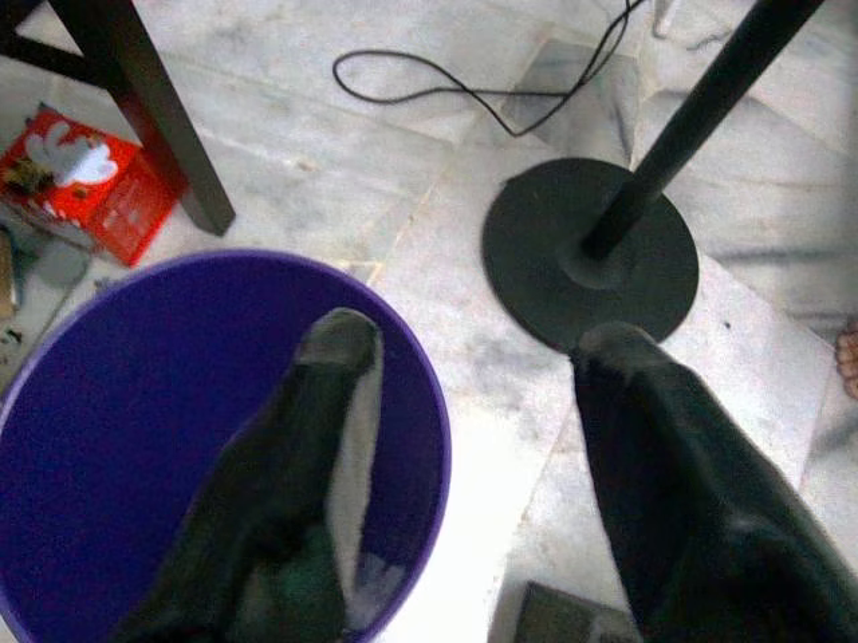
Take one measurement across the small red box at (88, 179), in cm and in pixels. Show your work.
True size ≈ 12.5 cm
Opposite edges: (62, 235), (109, 136)
Apparent size = √((109 − 62)² + (235 − 136)²) = 110 px
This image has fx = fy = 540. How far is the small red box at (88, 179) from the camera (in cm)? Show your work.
Distance = focal length × true size / apparent size = 540 × 12.5 / 110 = 61.4 cm
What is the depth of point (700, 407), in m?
0.067
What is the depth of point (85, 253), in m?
0.668
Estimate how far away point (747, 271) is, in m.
0.765
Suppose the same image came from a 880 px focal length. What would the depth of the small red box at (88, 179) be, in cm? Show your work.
Distance = focal length × true size / apparent size = 880 × 12.5 / 110 = 100.0 cm
